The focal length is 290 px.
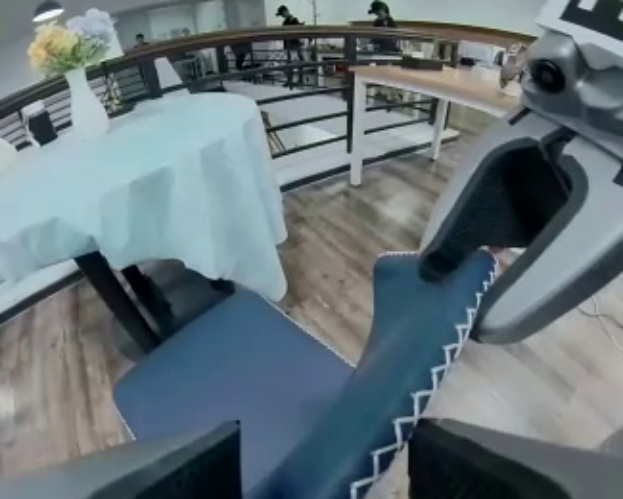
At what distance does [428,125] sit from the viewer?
2769mm

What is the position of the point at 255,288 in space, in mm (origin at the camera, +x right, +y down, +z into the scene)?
(-168, 116, 856)

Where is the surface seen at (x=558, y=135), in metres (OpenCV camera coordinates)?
(0.122, -0.061, 0.115)

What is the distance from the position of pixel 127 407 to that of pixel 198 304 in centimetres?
78.0

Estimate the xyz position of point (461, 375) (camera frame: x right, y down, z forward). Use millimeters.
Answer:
(520, 428, 870)

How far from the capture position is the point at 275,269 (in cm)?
86.9

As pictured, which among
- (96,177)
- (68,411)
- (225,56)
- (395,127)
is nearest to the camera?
(96,177)

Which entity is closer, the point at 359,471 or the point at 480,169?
the point at 359,471

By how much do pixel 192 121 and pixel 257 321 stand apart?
0.510m

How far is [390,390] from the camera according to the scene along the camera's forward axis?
0.089 m

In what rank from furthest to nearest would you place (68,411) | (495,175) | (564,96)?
(68,411) → (495,175) → (564,96)

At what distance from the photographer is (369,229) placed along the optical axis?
1571 mm

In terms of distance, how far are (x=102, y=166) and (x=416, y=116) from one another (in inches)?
123.11

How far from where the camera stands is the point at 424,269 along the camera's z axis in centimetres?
16.1

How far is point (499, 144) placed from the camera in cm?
14.2

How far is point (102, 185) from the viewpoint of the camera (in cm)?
42.8

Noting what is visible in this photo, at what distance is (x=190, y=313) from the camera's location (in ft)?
3.774

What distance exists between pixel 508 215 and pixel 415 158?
2452mm

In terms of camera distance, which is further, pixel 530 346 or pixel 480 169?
pixel 530 346

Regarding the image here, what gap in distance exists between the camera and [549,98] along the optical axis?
113 millimetres

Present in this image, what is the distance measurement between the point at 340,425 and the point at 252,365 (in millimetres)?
464

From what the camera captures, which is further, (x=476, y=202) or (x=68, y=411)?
(x=68, y=411)

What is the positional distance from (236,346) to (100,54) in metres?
0.838
